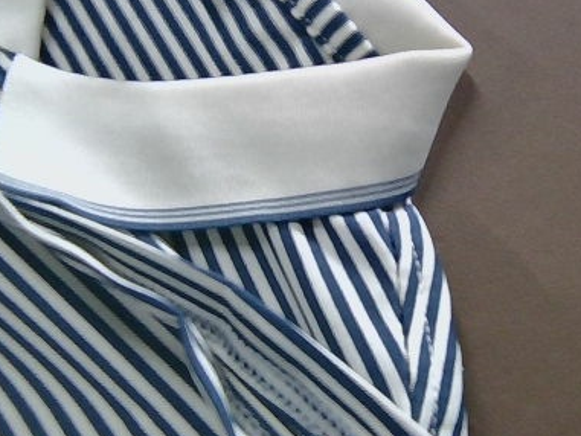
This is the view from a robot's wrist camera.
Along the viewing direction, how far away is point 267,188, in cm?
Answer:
19.7 centimeters
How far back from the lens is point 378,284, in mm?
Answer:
190 millimeters
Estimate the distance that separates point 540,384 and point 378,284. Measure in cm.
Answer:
5.1 centimeters
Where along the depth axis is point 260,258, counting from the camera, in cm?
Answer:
19.6 centimeters
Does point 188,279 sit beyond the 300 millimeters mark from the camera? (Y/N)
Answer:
N
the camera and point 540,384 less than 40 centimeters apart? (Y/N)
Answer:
Y
